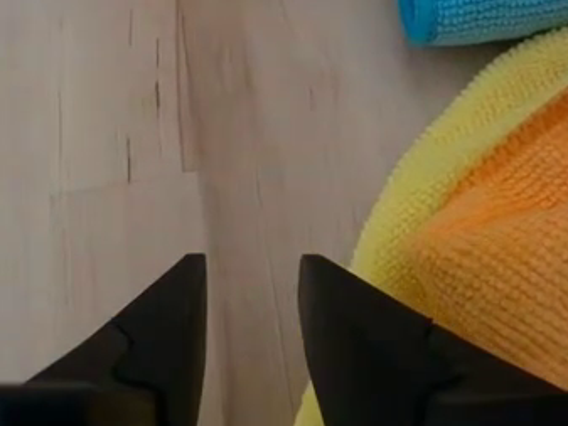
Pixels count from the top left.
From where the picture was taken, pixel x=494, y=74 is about 14.1cm away.
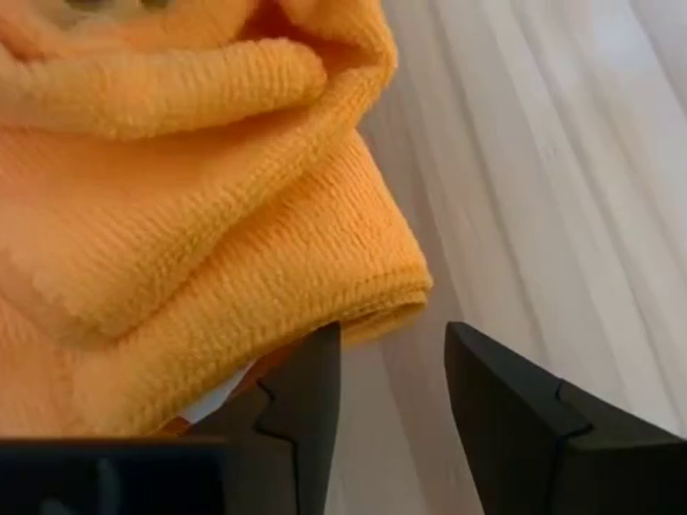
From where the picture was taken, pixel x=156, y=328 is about 9.7cm away.
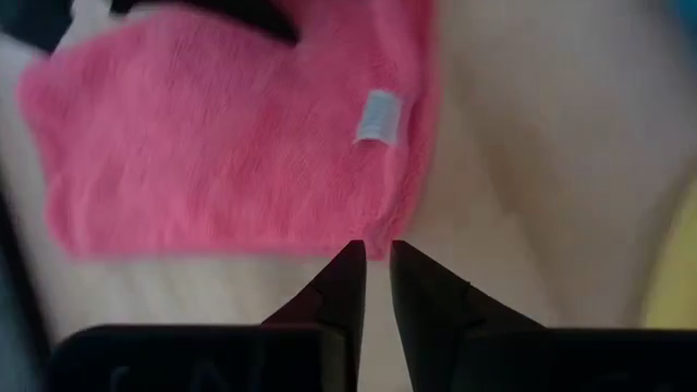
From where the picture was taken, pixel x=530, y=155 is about 14.2cm away.
